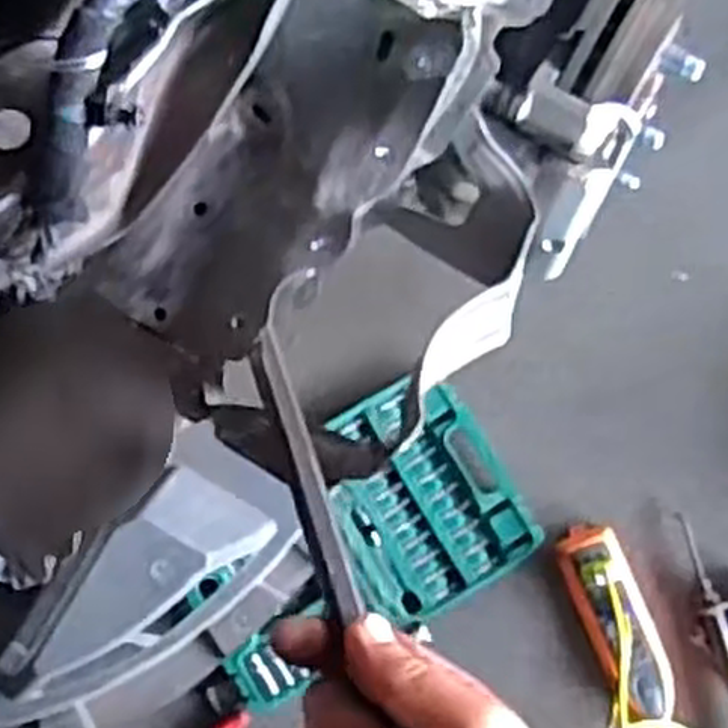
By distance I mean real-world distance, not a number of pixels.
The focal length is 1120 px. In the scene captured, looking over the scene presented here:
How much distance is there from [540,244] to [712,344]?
0.51 m

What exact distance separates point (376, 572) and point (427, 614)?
7.6cm

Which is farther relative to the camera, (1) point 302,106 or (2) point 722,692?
(2) point 722,692

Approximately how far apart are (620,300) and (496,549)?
0.33 meters

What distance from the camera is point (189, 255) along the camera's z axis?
1.678 feet

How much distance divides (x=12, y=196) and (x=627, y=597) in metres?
1.06

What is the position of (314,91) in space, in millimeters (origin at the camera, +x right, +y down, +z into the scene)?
(-21, -116, 479)

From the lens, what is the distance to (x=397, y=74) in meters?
0.46

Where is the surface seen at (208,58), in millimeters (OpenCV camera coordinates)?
(-47, -93, 345)

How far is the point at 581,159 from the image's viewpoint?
2.854 feet

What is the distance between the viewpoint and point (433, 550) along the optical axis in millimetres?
1294

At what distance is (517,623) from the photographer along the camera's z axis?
1.28m

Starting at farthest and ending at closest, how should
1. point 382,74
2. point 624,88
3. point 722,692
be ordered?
point 722,692, point 624,88, point 382,74

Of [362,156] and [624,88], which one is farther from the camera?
[624,88]

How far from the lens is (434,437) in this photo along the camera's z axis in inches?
52.17

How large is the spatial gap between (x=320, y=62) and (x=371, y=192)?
58 mm

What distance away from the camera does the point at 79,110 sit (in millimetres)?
315

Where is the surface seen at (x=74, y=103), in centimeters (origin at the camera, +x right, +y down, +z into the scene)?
(-8.1, -7.2, 31.4)

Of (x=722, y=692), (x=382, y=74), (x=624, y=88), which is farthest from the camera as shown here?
(x=722, y=692)

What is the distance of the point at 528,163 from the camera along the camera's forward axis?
874mm

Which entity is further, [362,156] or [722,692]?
[722,692]

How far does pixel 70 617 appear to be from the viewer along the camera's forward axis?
940mm

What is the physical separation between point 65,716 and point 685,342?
0.81m
